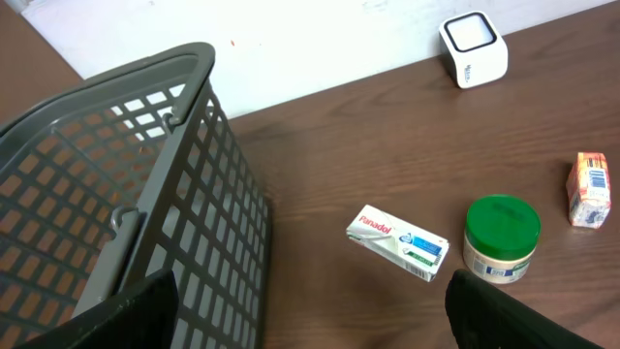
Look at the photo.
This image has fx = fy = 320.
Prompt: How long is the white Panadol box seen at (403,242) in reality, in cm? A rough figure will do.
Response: 12 cm

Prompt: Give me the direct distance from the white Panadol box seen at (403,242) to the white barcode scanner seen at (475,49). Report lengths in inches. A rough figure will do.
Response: 15 in

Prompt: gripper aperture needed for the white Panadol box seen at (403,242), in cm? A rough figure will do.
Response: 5 cm

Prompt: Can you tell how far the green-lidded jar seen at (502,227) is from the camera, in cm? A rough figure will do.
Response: 31 cm

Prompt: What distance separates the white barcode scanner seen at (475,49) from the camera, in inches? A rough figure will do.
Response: 21 in

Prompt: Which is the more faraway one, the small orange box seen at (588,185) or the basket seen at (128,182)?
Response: the basket

